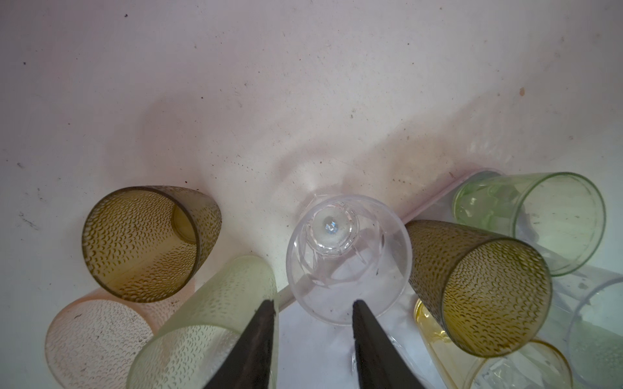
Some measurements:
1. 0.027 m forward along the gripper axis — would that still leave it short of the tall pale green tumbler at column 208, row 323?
nope
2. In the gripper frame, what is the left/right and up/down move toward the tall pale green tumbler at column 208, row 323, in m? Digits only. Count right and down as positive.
[-0.05, +0.02]
